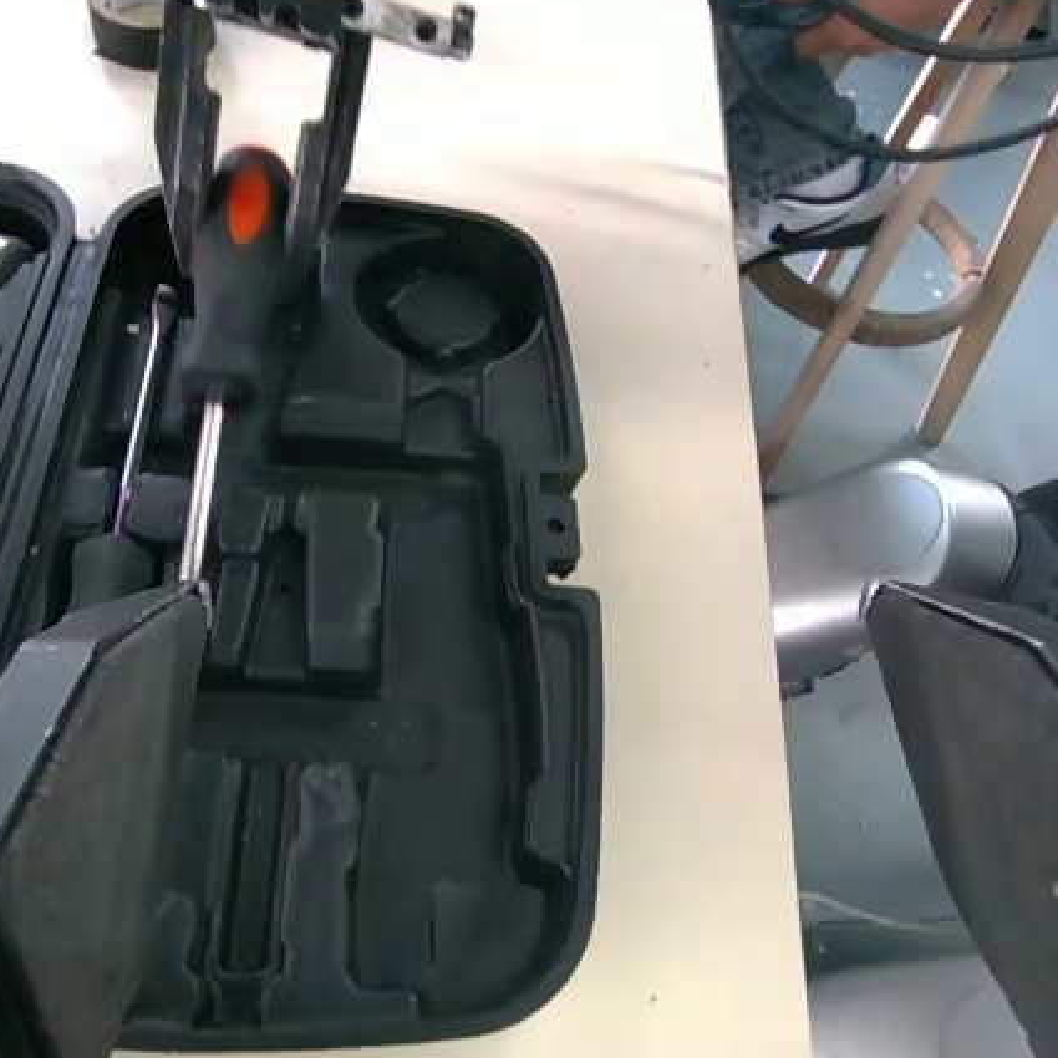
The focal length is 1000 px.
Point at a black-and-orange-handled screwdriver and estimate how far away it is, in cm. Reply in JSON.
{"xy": [242, 257], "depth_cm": 25.4}
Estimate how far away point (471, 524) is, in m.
0.258
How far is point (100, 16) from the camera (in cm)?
33.4
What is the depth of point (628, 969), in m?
0.211
